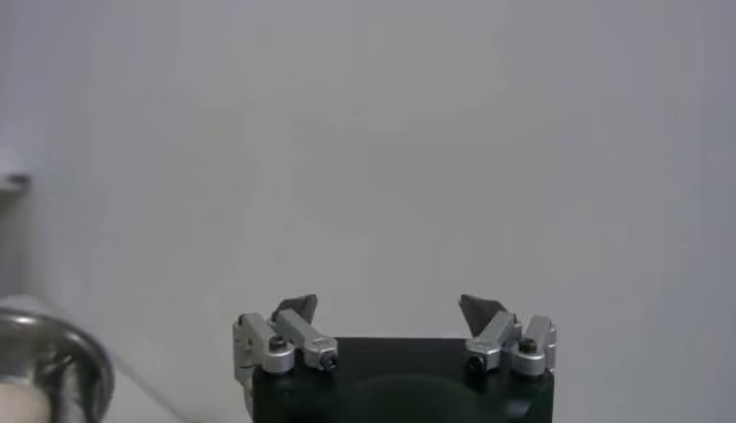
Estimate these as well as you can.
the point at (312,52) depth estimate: 17.9 inches
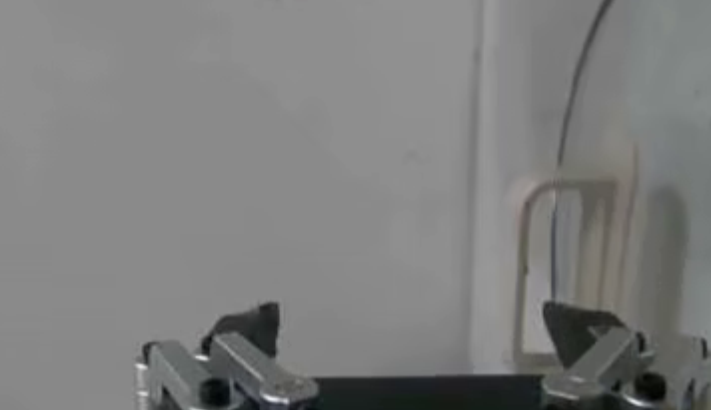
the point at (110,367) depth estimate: 29.2 inches
